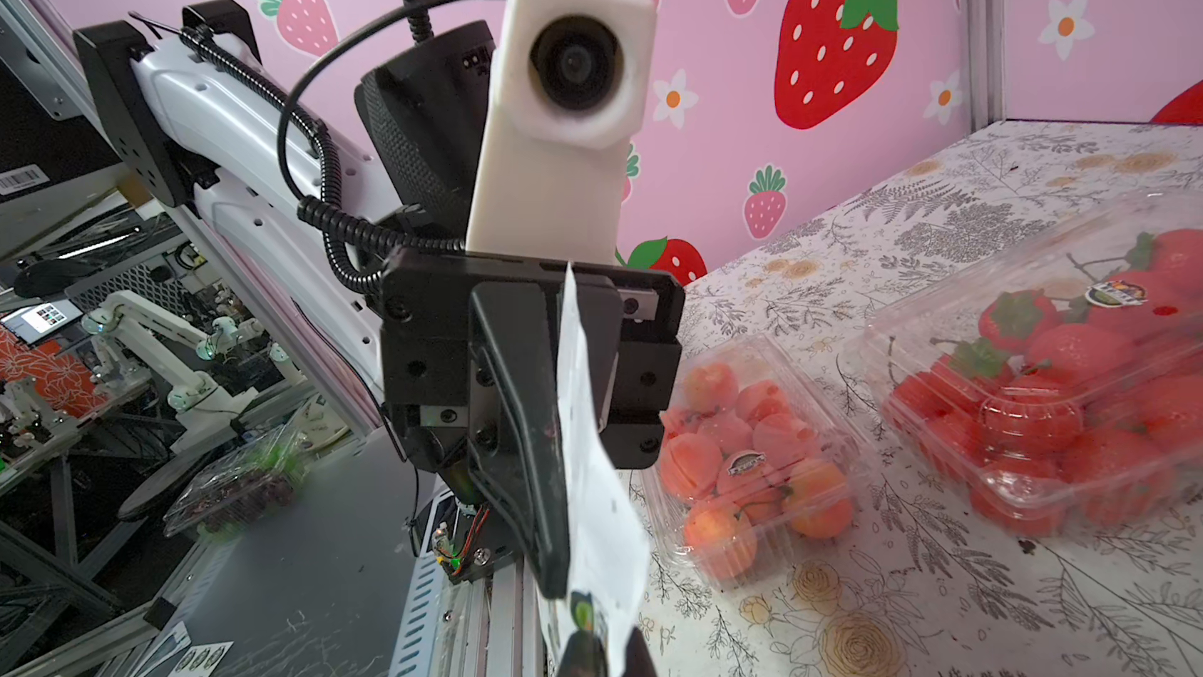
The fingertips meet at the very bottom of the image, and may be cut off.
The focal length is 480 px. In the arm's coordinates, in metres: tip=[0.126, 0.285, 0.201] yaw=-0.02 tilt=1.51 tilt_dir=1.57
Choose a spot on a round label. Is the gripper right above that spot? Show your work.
Round label: pixel (1114, 293)
Where the gripper would land: (604, 661)
Offset right in the image ≈ 0.246 m
Offset up in the image ≈ 0.181 m
Image right, in the arm's axes = (cos(yaw), sin(yaw)) = (cos(-0.02), sin(-0.02)) = (1.000, -0.020)
Image up, in the arm's axes = (-sin(yaw), cos(yaw)) = (0.020, 1.000)
Move = offset right * image right + offset up * image up = 0.246 * (1.000, -0.020) + 0.181 * (0.020, 1.000) = (0.250, 0.176) m
Goal = tip + move = (0.126, 0.285) + (0.250, 0.176) = (0.376, 0.461) m
Distance to move = sqrt(0.250^2 + 0.176^2) = 0.306 m
Lined up (within 0.02 m)? 0.306 >= 0.02, so no
